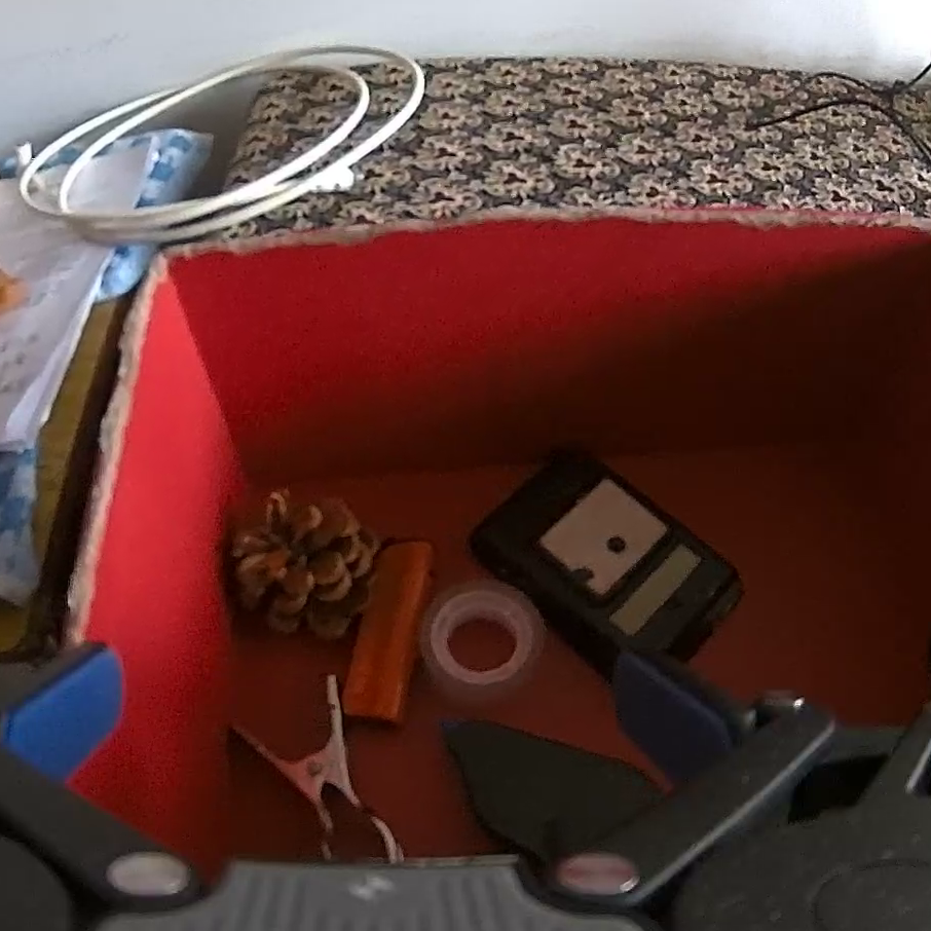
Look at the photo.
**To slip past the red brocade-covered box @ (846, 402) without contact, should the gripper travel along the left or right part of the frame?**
left

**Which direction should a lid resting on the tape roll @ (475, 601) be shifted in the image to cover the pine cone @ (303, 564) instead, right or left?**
left

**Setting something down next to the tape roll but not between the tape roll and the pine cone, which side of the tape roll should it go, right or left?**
right

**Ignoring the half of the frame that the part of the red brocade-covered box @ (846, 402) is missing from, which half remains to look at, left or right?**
right

